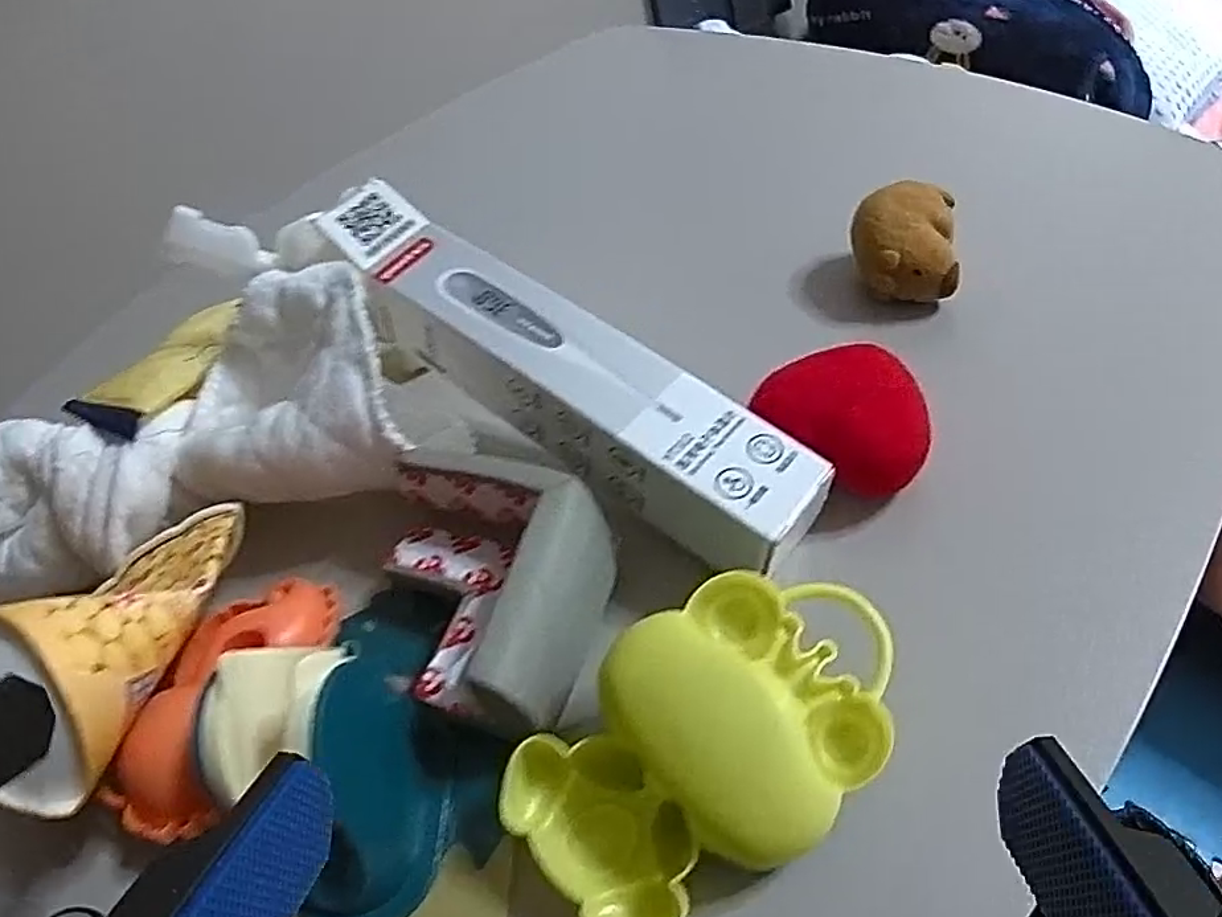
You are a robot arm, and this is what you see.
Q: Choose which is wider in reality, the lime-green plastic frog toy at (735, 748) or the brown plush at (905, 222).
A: The lime-green plastic frog toy.
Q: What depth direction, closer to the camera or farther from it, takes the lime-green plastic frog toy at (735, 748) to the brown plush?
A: Farther.
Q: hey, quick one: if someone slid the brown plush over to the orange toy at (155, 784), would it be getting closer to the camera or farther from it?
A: Closer.
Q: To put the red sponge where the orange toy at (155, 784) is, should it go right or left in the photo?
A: Left.
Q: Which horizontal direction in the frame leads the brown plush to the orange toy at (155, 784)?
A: Left.
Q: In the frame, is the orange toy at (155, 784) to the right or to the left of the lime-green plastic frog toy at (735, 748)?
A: Left.
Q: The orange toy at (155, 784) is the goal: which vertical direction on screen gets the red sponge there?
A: Down.
